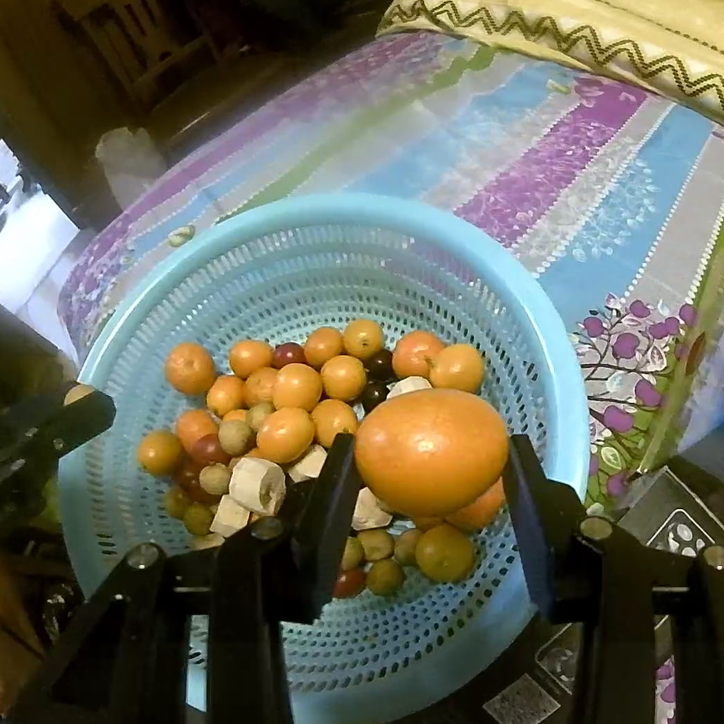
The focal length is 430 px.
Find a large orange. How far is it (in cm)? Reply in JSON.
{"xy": [432, 450], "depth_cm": 10.4}
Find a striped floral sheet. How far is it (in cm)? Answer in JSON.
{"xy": [570, 184], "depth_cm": 41.6}
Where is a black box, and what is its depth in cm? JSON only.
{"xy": [501, 702], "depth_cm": 13.4}
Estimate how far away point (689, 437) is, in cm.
18.3
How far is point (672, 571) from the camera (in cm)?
6.6
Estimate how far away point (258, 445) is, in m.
0.27
